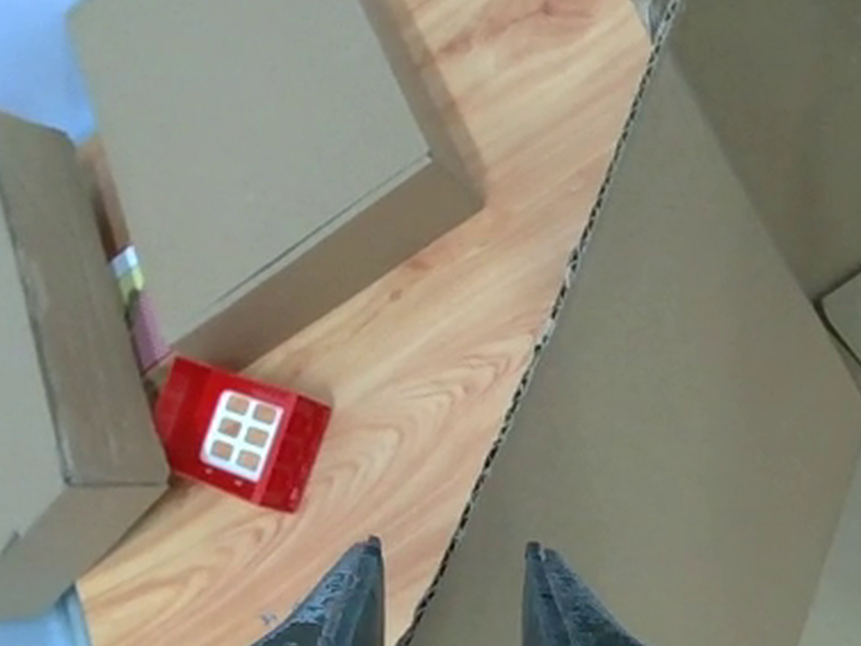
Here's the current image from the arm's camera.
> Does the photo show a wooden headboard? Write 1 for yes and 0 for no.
0
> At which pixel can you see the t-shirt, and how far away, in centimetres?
I'd need a view that shows the t-shirt, and this one doesn't.
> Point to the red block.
column 243, row 434
